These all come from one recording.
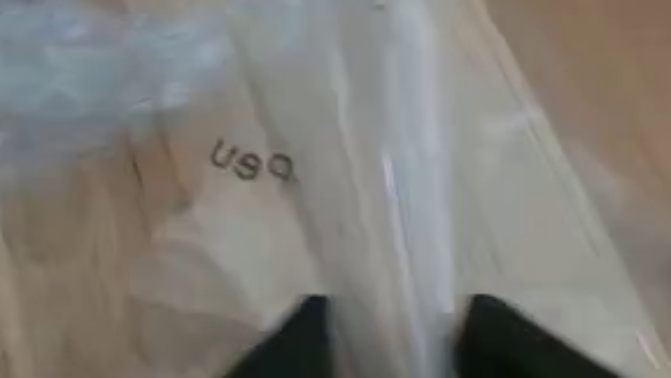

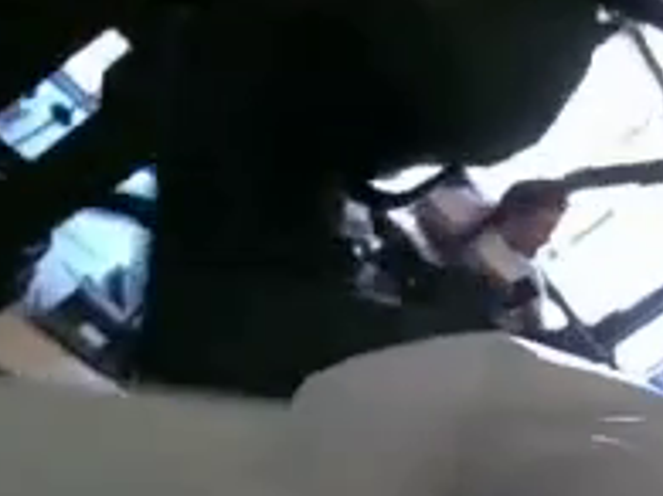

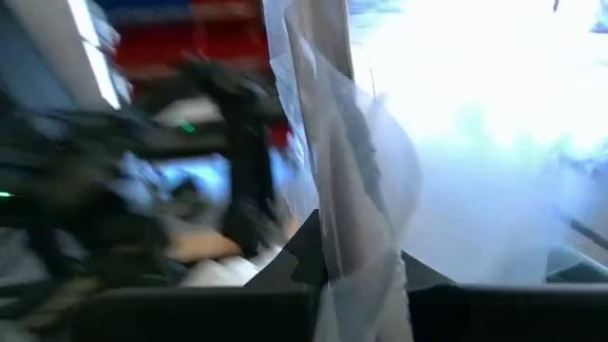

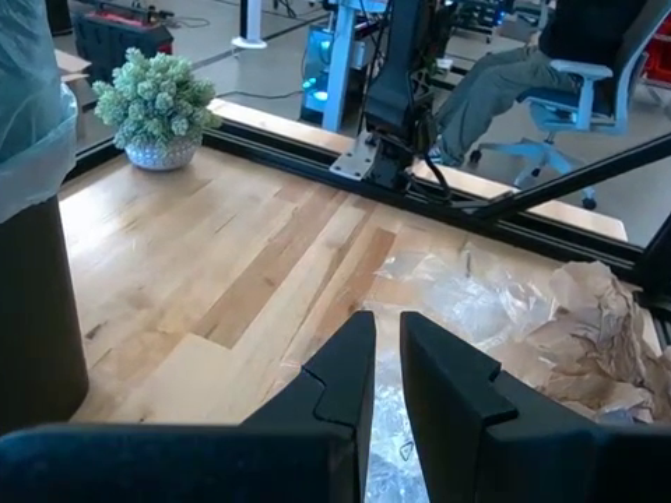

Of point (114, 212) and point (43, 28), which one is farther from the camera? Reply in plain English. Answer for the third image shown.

Point (43, 28), I'd say.

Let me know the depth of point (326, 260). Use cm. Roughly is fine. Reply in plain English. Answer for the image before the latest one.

It's roughly 7 cm from the lens.

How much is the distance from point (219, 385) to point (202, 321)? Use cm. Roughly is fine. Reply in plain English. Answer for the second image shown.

2 cm

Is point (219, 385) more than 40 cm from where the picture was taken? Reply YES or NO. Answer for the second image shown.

NO

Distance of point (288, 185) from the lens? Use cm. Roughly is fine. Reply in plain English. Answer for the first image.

The camera is 10 cm from point (288, 185).

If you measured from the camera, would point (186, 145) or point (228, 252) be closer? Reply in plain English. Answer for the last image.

Point (228, 252).

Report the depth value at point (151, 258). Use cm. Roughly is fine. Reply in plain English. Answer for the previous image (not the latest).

It's 27 cm away.

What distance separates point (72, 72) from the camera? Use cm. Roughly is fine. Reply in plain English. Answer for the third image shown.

Around 248 cm.

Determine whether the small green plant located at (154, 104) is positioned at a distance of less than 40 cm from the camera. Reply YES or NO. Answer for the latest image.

NO

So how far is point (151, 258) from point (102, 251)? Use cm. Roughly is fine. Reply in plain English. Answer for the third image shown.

4 cm

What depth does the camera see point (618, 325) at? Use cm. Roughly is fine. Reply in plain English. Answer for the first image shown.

That's 9 cm.

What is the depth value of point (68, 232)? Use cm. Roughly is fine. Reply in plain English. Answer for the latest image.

That's 50 cm.

